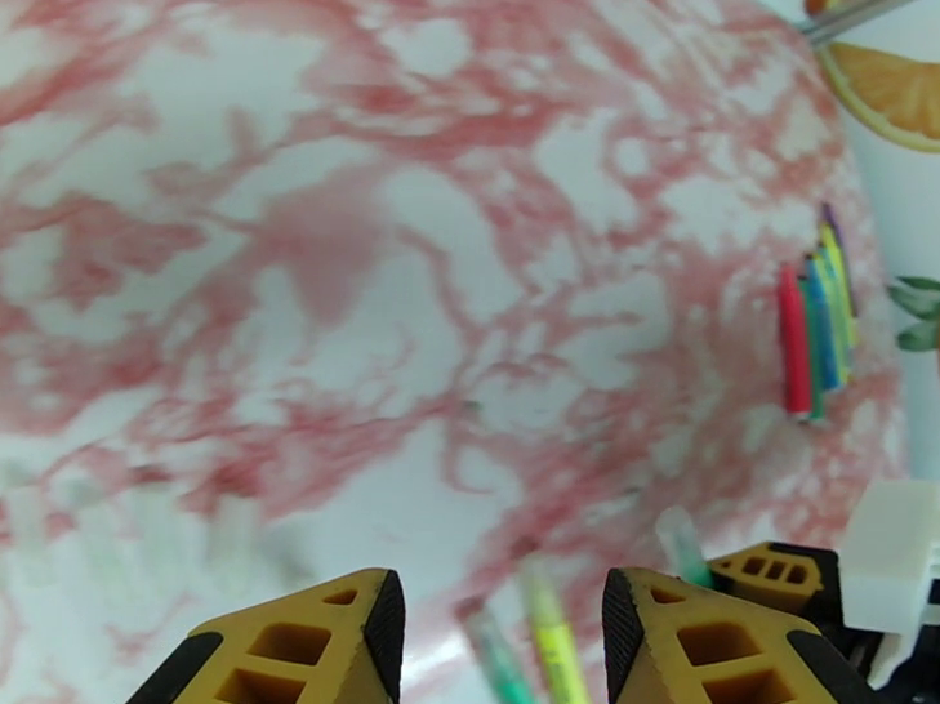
If this image loads line by line from the bottom up, which of the green pen at (495, 655) or the blue pen at (825, 326) appears on screen first?
Answer:
The green pen
Suppose a depth sensor's output is colored so far things are bright and near things are dark. Which of the green pen at (495, 655) or the blue pen at (825, 326) shows up brighter?
Answer:
The blue pen
Which direction should a lid resting on the green pen at (495, 655) be shifted in the image to cover the blue pen at (825, 326) instead, left or right?
Answer:
Right
Which direction, right or left, is a sideways-moving arm going if it passes over the green pen at (495, 655) before the blue pen at (825, 326)?
Answer:
Right
Raising the minimum range of a depth filter until one of the green pen at (495, 655) or the blue pen at (825, 326) is dropped, which goes first?
Answer:
The green pen
